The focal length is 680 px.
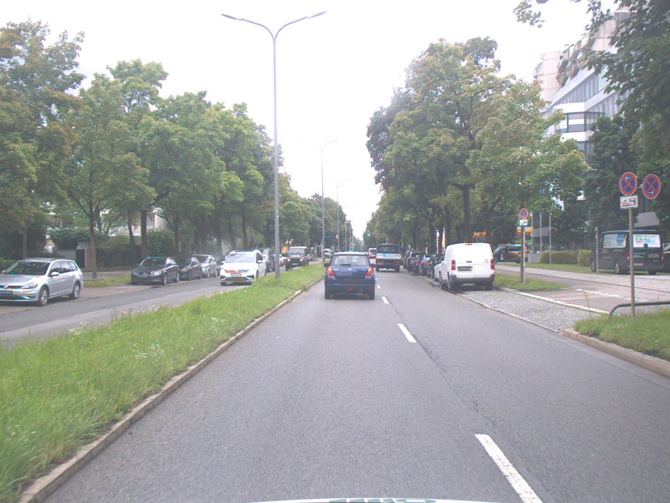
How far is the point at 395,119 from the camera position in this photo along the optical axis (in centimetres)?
3537

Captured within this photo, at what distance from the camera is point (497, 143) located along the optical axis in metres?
28.7

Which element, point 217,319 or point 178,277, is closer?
point 217,319

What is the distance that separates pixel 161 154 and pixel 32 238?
13745mm

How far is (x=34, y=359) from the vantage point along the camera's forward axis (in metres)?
6.80

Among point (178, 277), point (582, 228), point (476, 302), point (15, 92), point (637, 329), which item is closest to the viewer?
point (637, 329)

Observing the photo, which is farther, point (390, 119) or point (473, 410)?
point (390, 119)

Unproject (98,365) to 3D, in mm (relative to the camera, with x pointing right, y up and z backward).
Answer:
(-2192, -1006, -6318)

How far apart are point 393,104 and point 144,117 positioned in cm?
1592

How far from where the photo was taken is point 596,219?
5418cm

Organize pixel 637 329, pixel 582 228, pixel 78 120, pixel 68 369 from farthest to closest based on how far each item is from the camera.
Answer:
pixel 582 228
pixel 78 120
pixel 637 329
pixel 68 369

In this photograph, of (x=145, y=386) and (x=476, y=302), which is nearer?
(x=145, y=386)

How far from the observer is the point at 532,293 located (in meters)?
25.2

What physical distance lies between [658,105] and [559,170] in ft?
51.8

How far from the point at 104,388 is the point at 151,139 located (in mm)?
33667

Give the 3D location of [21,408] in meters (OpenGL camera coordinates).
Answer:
(-2.07, -0.99, -4.52)

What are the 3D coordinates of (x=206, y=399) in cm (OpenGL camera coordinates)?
(-132, -145, -697)

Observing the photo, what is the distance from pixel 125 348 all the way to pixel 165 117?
3540cm

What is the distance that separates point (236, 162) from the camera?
57067 mm

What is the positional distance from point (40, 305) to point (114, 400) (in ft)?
61.0

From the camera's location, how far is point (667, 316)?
1326 centimetres

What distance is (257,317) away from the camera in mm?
14252

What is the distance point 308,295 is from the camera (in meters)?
24.0
